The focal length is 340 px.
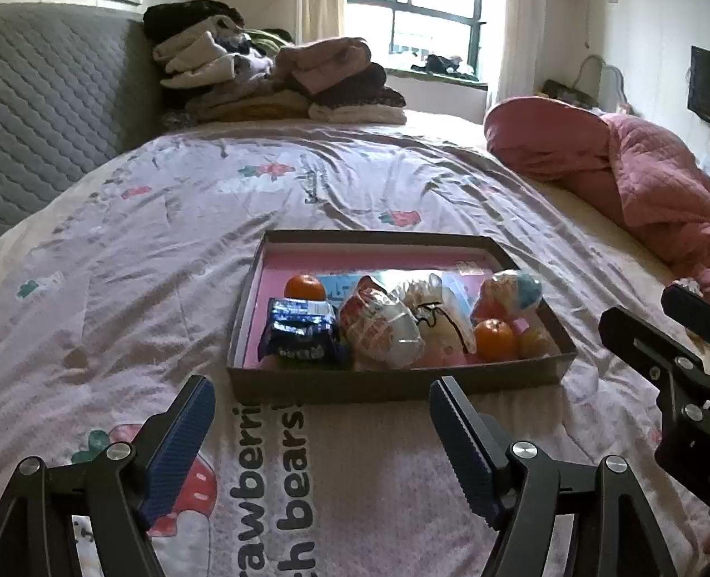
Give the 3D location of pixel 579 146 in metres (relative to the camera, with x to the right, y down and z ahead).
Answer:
(0.623, -0.384, 0.736)

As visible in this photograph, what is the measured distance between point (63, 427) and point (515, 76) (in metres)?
3.38

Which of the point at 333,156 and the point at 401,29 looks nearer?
the point at 333,156

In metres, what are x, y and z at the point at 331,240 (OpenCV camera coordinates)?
(-0.030, -0.060, 0.426)

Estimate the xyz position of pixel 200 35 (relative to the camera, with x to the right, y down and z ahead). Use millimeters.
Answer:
(-570, -989, 961)

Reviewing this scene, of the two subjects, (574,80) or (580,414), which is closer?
(580,414)

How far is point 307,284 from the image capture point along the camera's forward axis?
1.053 feet

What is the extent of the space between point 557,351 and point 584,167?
0.72 metres

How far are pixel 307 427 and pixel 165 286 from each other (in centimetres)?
22.7

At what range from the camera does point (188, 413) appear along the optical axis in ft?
0.29

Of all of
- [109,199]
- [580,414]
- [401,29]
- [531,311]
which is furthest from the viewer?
[401,29]

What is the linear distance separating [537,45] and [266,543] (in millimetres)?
3521

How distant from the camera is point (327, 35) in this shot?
2.06 metres

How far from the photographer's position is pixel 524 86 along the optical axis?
241.6cm

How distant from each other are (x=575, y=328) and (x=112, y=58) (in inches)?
54.69

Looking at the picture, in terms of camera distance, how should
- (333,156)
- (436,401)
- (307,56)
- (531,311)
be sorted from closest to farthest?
(436,401), (531,311), (333,156), (307,56)

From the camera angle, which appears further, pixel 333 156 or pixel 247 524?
pixel 333 156

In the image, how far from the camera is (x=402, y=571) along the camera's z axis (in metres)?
0.15

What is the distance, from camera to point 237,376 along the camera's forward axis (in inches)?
9.16

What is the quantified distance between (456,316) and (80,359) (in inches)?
13.59

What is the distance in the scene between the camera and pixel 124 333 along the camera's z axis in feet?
0.91

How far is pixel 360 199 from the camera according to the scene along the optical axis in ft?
1.86

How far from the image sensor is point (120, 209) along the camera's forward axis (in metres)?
0.48
